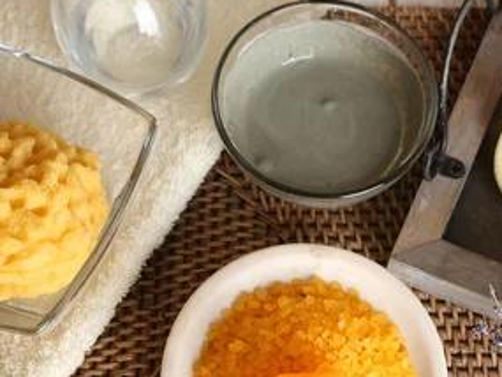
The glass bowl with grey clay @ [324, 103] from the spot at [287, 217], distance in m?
0.066 m.
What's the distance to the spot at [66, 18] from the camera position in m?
0.708 m.
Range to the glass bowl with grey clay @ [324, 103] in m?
0.710 m.
